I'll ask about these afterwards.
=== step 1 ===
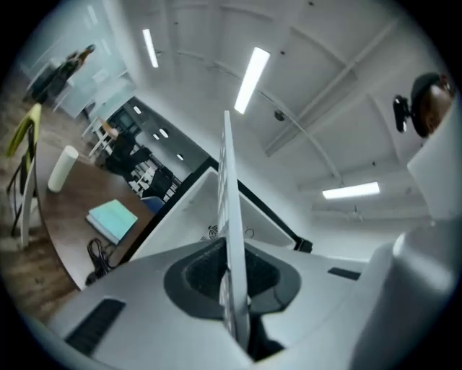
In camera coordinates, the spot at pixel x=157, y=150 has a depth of 4.3 m.
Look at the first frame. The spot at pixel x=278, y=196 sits 3.2 m from the camera.
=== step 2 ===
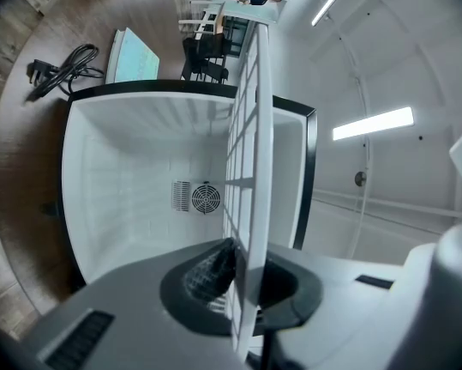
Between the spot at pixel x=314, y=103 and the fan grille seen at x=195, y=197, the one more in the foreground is the fan grille seen at x=195, y=197.
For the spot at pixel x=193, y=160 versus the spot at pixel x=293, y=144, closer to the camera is the spot at pixel x=293, y=144.
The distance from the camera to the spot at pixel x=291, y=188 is 0.2 m.
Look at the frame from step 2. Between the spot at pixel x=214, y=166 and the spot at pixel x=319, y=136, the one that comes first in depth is the spot at pixel x=214, y=166.
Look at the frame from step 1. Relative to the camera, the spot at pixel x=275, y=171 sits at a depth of 3.2 m.
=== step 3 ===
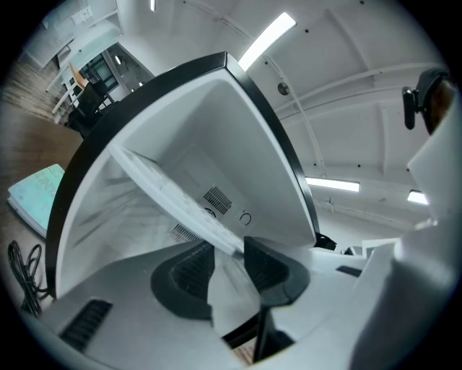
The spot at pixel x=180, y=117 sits 0.1 m from the camera.
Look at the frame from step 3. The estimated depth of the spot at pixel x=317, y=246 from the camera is 0.2 m.
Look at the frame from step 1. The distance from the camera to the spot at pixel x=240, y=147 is 3.1 m.
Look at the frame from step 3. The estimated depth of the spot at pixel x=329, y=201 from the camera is 2.3 m.
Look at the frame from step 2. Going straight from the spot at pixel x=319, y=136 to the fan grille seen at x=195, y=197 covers 3.5 m.
